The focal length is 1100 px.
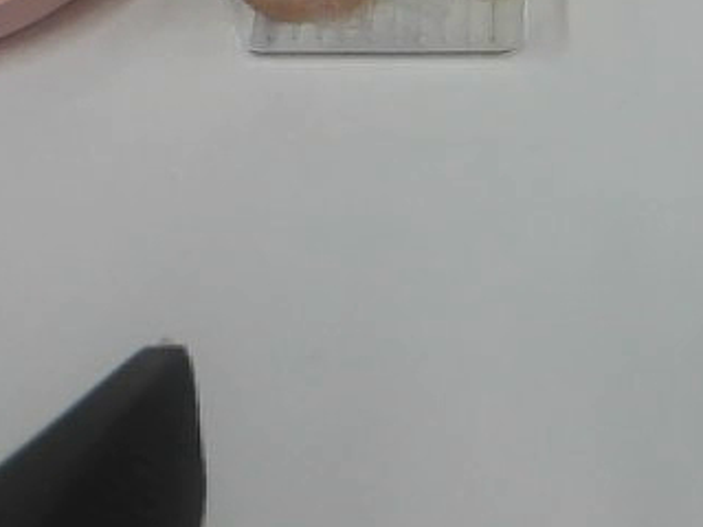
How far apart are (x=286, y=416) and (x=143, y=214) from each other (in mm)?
106

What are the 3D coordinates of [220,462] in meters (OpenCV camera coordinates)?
(-0.041, 0.064, 0.379)

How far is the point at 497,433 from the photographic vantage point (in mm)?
370

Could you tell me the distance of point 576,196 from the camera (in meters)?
0.416

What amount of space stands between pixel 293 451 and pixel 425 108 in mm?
151

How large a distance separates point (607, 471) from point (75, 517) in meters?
0.288

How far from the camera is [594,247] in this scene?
1.321 feet

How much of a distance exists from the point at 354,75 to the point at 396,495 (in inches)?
7.18

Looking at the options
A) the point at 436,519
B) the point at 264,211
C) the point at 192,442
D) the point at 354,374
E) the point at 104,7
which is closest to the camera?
the point at 192,442

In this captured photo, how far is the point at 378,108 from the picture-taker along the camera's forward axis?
1.484 ft

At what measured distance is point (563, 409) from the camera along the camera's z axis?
371 mm

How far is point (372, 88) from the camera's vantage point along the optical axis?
45.9cm

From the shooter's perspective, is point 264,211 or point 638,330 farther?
point 264,211

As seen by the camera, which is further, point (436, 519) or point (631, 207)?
point (631, 207)

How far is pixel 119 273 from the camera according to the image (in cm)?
42.4

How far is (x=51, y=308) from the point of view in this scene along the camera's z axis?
0.420 meters

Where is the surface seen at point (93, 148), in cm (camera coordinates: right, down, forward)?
(-10.4, -4.7, 45.9)

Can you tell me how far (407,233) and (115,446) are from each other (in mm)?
319

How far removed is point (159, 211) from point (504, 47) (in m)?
0.157

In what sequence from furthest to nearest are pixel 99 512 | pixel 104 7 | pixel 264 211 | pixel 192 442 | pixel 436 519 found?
pixel 104 7 > pixel 264 211 > pixel 436 519 > pixel 192 442 > pixel 99 512

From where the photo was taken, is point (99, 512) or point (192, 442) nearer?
point (99, 512)

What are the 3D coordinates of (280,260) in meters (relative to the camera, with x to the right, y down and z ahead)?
(-0.026, -0.002, 0.418)

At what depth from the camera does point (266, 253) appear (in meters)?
0.420
